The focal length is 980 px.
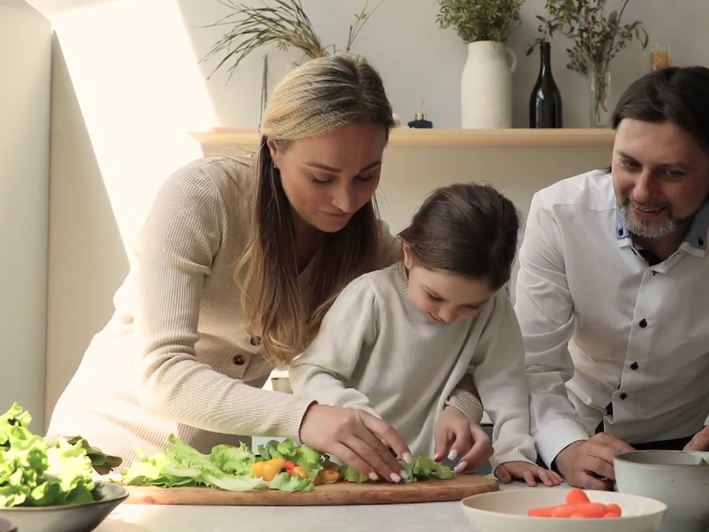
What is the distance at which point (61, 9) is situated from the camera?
3.41 meters

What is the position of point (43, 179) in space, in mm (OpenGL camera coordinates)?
(-1043, 289, -3355)

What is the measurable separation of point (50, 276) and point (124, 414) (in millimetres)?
1700

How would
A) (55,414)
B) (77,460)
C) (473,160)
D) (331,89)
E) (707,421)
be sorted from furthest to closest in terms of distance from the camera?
(473,160)
(707,421)
(55,414)
(331,89)
(77,460)

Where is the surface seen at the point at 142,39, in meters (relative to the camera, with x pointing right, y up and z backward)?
(-0.73, 0.77, -3.40)

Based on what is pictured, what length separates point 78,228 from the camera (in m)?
3.39

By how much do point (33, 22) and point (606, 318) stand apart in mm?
2147

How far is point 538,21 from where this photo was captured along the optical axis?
335cm

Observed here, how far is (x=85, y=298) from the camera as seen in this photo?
11.1 ft

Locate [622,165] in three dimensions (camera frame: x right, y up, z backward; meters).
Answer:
(0.52, 0.19, -1.89)

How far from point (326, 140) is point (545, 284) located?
2.25 feet

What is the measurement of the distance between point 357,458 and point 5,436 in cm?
47

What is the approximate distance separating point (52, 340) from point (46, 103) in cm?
80

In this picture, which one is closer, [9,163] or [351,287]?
[351,287]

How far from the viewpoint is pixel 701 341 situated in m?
2.04

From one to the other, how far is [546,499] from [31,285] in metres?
2.53

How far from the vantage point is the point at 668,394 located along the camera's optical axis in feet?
6.91

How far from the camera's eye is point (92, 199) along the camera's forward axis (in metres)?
3.39

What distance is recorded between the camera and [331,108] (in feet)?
5.26

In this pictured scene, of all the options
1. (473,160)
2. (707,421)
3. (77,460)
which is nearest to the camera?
(77,460)

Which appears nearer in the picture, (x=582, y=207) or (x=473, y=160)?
(x=582, y=207)

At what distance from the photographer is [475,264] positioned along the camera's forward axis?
1717mm

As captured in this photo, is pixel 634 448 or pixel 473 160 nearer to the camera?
pixel 634 448
